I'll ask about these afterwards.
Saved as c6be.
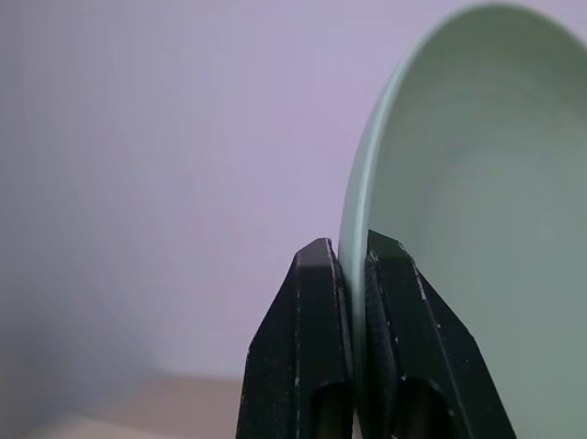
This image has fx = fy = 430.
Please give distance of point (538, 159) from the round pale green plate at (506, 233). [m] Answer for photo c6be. About 0.036 m.
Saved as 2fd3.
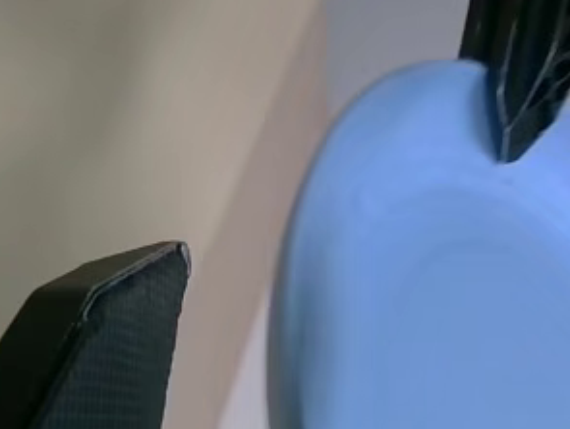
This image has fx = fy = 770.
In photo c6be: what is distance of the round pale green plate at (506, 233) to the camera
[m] About 0.146 m.
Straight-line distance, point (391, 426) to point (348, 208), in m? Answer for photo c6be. About 0.039 m.
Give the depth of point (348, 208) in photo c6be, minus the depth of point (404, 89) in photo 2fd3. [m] -0.091 m.
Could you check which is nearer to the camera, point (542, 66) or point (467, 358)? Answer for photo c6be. Point (467, 358).
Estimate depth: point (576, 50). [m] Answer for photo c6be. About 0.149 m.
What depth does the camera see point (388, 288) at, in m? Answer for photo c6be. About 0.070 m.
